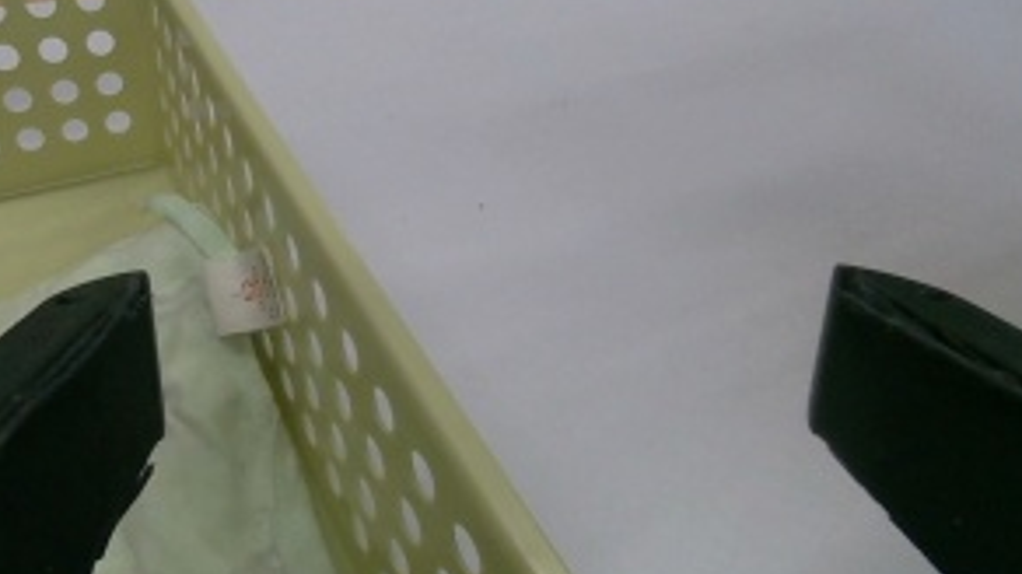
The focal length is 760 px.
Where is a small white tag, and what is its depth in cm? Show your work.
Pixel: (246, 299)
Edge pixels: (235, 258), (253, 329)
Size in the image = √((253 − 235)² + (329 − 258)²) = 73 px
True size ≈ 1.9 cm
Distance from the camera = focal length × true size ÷ size in the image = 760 × 1.9 ÷ 73 = 19.8 cm
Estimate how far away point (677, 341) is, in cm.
24.9
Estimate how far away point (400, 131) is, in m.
0.322
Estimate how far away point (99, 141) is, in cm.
27.5
